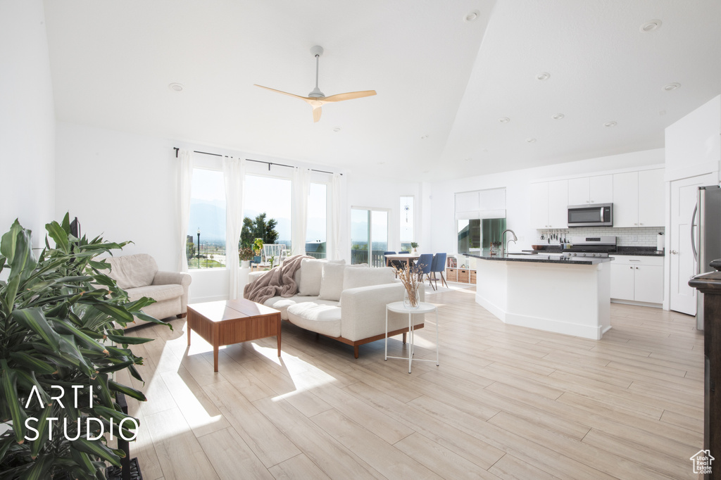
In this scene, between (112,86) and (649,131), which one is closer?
(112,86)

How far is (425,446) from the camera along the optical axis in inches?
72.8

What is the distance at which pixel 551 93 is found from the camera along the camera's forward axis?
14.3 feet

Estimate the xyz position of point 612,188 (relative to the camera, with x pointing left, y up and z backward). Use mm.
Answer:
(-4808, 972, -6418)

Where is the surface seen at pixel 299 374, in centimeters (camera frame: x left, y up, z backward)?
(52, -113, -285)

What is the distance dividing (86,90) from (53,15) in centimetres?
142

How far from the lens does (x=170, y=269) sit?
19.2 feet

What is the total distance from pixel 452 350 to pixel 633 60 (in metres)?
3.61

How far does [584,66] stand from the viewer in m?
3.73

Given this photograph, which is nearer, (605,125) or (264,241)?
(605,125)

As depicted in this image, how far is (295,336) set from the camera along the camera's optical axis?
4.01m

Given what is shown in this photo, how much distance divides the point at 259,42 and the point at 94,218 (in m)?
3.92

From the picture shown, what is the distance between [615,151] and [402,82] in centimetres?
501

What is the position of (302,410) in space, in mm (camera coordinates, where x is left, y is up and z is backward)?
(387, -1136, -2242)

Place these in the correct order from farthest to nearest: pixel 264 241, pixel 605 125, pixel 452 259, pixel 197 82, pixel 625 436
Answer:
pixel 452 259 > pixel 264 241 > pixel 605 125 > pixel 197 82 > pixel 625 436

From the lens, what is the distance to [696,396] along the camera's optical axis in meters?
2.43

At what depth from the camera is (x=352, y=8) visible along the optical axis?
282cm

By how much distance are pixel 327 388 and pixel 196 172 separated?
17.1 feet

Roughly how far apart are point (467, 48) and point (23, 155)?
3.76 meters

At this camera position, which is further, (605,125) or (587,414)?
(605,125)

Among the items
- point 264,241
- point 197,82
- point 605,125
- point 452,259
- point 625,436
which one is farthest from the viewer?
point 452,259

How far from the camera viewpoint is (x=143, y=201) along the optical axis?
5.57 meters

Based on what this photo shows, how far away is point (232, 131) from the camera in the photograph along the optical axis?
550 cm
